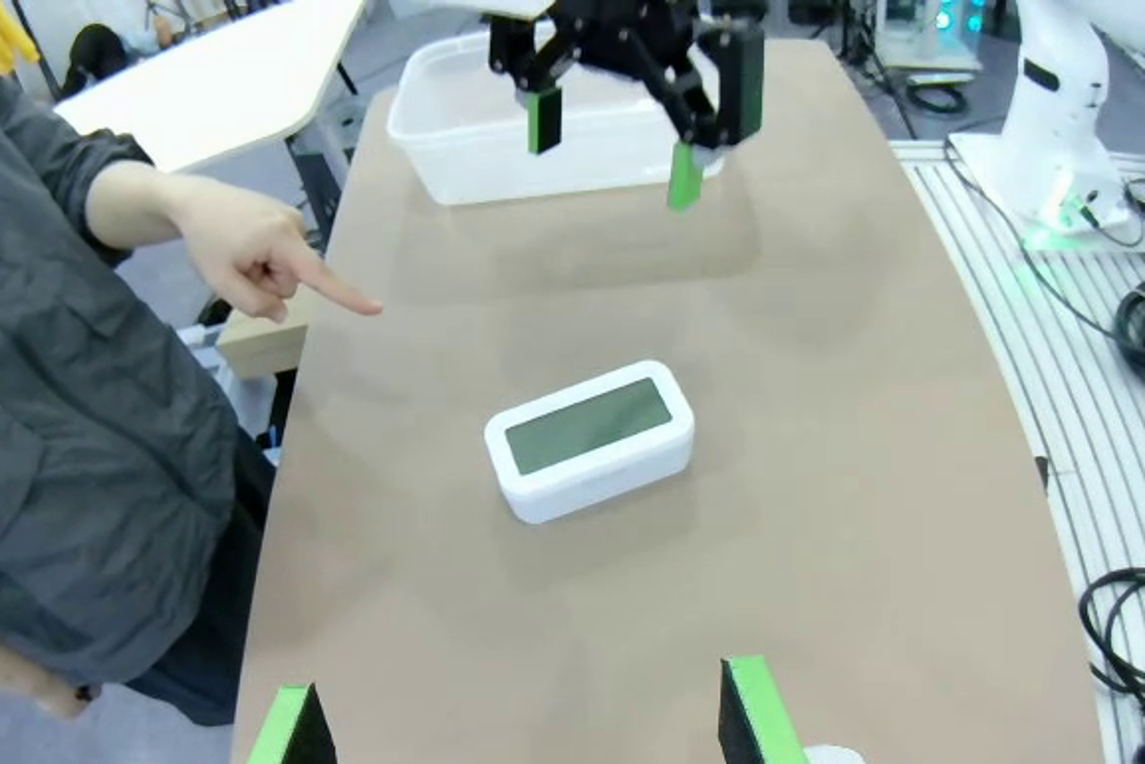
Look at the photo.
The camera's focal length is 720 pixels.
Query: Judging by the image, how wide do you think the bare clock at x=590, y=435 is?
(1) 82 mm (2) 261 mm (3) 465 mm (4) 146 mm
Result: (1) 82 mm
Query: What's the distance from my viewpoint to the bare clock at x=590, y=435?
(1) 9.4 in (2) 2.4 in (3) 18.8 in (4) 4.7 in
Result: (3) 18.8 in
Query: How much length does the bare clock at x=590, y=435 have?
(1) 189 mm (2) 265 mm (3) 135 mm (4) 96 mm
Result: (3) 135 mm
